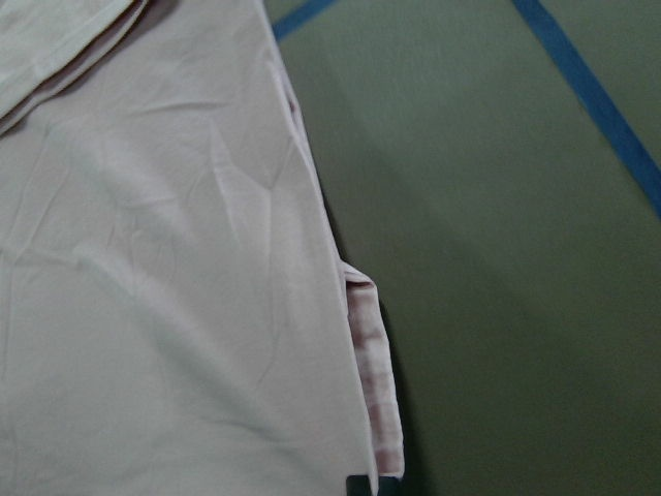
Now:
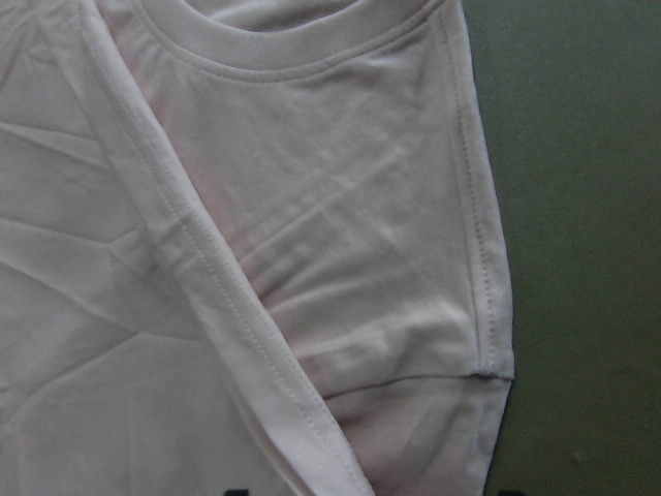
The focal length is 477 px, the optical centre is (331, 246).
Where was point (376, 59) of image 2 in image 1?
out of view
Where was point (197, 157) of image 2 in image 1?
out of view
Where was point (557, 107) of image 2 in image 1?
out of view
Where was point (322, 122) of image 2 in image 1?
out of view
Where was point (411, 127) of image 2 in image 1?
out of view
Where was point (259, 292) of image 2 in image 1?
out of view
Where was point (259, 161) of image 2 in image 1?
out of view
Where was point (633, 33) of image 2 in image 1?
out of view
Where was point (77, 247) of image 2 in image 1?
out of view
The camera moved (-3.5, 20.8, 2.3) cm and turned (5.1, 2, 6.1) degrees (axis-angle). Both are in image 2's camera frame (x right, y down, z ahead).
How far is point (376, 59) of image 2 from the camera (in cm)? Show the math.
Match in image 1: out of view, so can't triangulate
Depth by eye ≈ 17.5 cm
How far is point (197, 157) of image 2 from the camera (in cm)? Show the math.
Match in image 1: out of view, so can't triangulate
Depth by eye ≈ 18.9 cm
